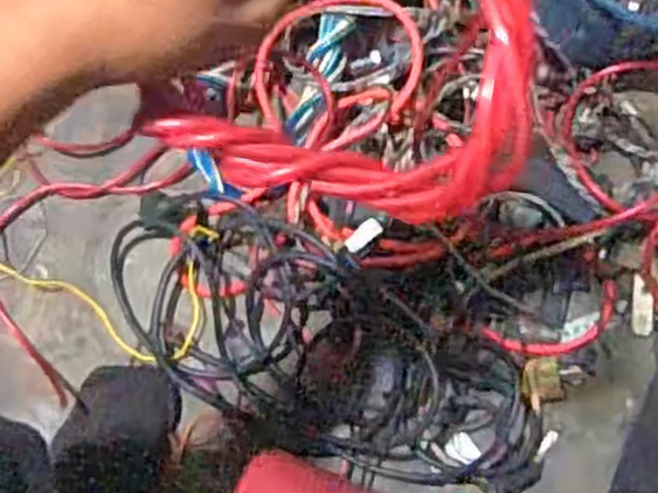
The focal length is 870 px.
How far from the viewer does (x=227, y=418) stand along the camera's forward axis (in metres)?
0.75

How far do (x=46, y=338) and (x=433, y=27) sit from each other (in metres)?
0.43

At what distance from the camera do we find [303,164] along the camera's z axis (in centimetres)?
33.1

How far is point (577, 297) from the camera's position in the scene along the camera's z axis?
2.491 feet

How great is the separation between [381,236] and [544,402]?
0.661 feet

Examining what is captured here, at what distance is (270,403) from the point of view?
0.75 metres

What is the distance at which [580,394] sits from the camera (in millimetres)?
750

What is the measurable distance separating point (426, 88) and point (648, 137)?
0.688ft

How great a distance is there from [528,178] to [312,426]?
282mm

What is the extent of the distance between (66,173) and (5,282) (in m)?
0.11

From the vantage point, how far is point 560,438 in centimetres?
74.4

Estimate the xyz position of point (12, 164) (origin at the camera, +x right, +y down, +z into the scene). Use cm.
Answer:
(-28.9, -7.5, 79.7)

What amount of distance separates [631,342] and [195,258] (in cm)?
38.3

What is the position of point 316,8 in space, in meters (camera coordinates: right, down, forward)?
(-0.011, -0.202, 0.745)

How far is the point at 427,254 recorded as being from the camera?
73.7cm

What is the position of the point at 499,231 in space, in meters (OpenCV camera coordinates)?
(0.146, -0.012, 0.748)

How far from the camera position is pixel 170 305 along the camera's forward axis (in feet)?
2.51

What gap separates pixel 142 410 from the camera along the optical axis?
0.72 m
